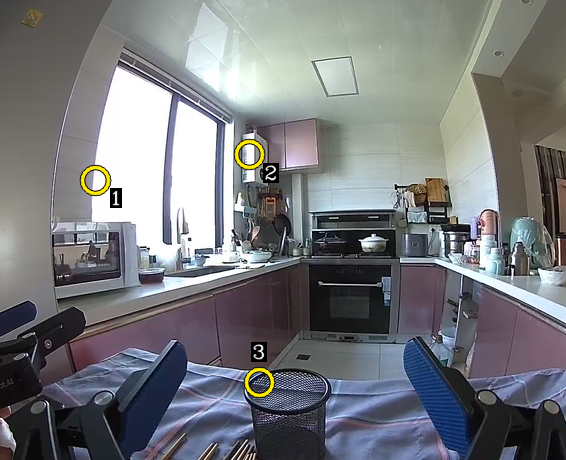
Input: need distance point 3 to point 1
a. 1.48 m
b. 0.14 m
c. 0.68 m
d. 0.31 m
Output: a.
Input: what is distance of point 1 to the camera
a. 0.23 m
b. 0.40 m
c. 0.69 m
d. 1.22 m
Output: d.
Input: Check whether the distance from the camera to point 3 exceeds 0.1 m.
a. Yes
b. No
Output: a.
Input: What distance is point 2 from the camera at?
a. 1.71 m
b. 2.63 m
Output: b.
